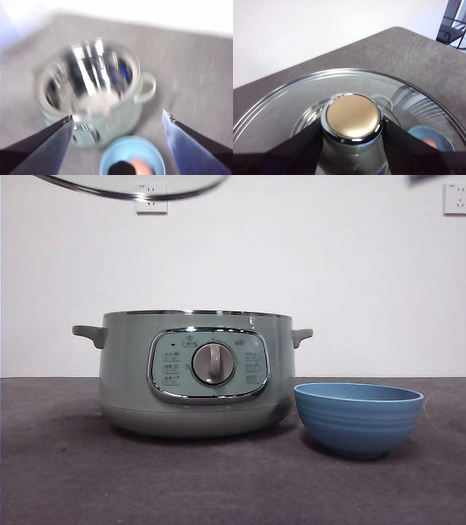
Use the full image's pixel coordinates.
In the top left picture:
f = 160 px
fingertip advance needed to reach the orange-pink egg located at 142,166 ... 13.1 cm
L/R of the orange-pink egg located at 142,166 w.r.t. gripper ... Right
